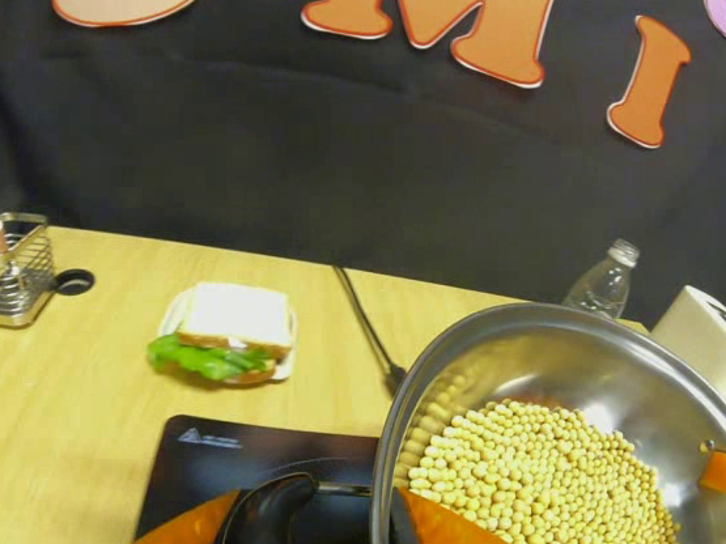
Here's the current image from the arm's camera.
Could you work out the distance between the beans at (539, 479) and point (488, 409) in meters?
0.058 m

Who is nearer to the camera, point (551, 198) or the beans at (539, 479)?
the beans at (539, 479)

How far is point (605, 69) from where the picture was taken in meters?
0.516 m

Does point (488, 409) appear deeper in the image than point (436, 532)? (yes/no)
yes

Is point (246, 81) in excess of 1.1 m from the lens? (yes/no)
no

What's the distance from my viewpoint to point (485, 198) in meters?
0.631 m

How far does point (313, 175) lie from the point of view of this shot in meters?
0.572 m

